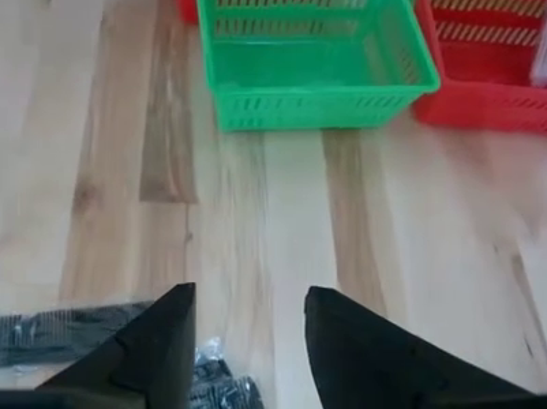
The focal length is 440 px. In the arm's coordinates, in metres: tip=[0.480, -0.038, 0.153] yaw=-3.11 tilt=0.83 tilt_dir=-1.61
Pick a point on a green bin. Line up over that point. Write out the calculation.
Green bin: pixel (319, 63)
Going straight down, the gripper lands at: (207, 381)
Error right in the picture: about 0.090 m
Error up in the picture: about 0.245 m
Picture right, in the arm's axes = (cos(yaw), sin(yaw)) = (cos(-3.11), sin(-3.11)) = (-1.000, -0.032)
Picture up, in the arm's axes = (-sin(yaw), cos(yaw)) = (0.032, -1.000)
Move = error right * picture right + error up * picture up = 0.090 * (-1.000, -0.032) + 0.245 * (0.032, -1.000) = (-0.082, -0.248) m
Goal = tip + move = (0.480, -0.038) + (-0.082, -0.248) = (0.398, -0.286) m
Distance to move = sqrt((-0.082)^2 + (-0.248)^2) = 0.261 m
Lined up before moving (within 0.02 m)? 0.261 >= 0.02, so no
